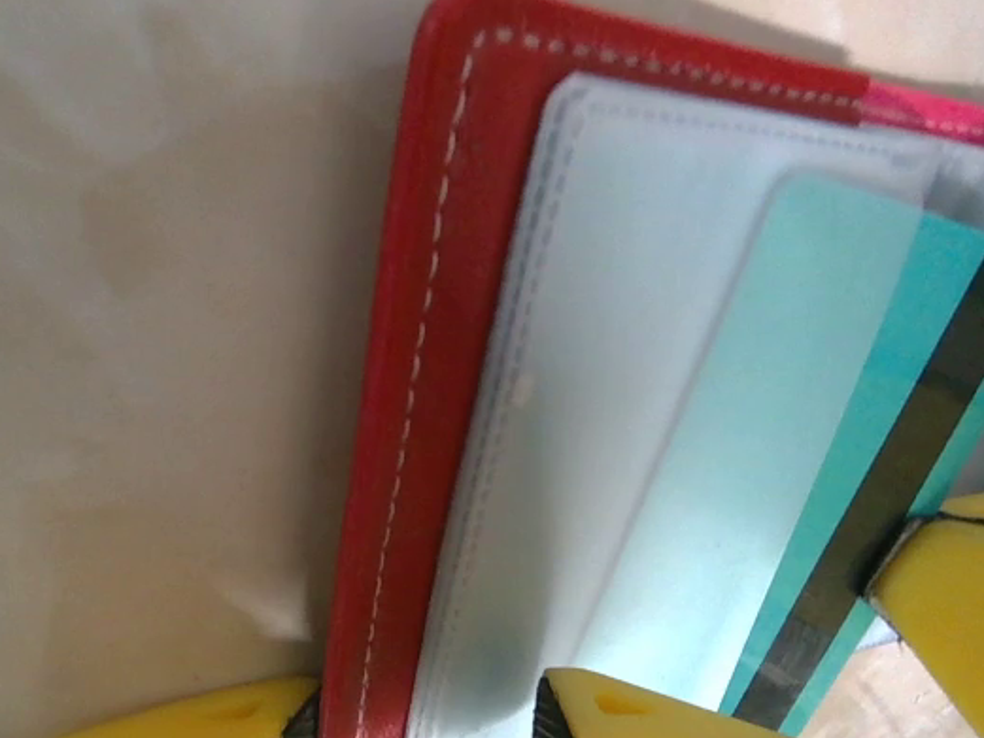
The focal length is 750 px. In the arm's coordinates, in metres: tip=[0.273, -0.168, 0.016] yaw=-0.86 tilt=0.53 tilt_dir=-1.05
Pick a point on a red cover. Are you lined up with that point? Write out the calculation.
Red cover: at (397, 444)
Spot straight below the gripper: (426, 700)
Offset right in the picture ≈ -0.004 m
Offset up in the picture ≈ 0.040 m
Picture right, in the arm's axes = (cos(yaw), sin(yaw)) = (cos(-0.86), sin(-0.86)) = (0.652, -0.758)
Picture up, in the arm's axes = (-sin(yaw), cos(yaw)) = (0.758, 0.652)
Move = offset right × picture right + offset up × picture up = -0.004 × (0.652, -0.758) + 0.040 × (0.758, 0.652) = (0.028, 0.029) m
Goal = tip + move = (0.273, -0.168) + (0.028, 0.029) = (0.301, -0.139) m
Length of the move = √(0.028² + 0.029²) = 0.040 m
Lined up (within 0.02 m)? 0.040 ≥ 0.02, so no
